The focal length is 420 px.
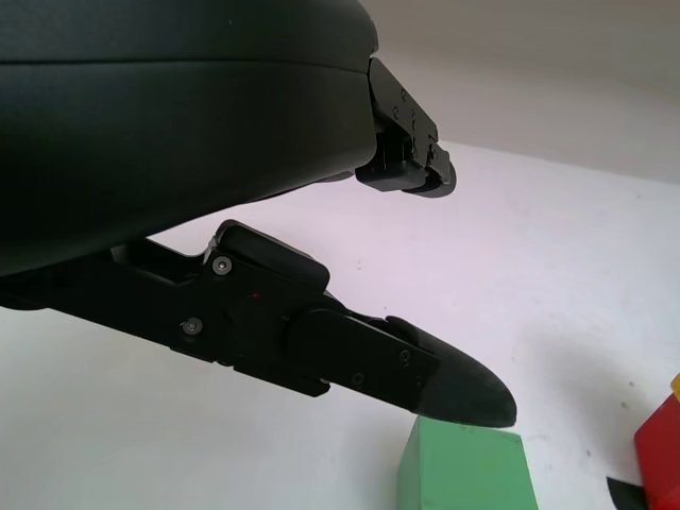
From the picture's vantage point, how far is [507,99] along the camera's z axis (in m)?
0.549

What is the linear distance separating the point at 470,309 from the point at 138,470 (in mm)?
242

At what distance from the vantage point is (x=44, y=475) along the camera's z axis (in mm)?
196

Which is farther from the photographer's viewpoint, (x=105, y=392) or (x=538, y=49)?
(x=538, y=49)

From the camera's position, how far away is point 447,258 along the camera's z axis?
37.2 cm

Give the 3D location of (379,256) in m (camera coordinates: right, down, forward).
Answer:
(0.035, 0.005, 0.364)

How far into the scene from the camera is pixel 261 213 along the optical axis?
39.3cm

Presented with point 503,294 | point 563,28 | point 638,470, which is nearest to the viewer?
point 638,470

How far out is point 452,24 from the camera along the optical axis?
511mm

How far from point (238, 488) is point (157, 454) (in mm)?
46

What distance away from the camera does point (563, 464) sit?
0.737 ft

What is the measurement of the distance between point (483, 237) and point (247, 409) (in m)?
0.280

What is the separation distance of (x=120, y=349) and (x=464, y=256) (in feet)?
0.930

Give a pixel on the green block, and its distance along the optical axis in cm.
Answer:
(463, 470), 17.2 cm

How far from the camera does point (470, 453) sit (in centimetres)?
17.8

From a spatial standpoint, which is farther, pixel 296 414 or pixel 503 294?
pixel 503 294

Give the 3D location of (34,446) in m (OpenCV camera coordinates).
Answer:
(-0.152, 0.098, 0.206)

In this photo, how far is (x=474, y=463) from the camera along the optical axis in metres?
0.174
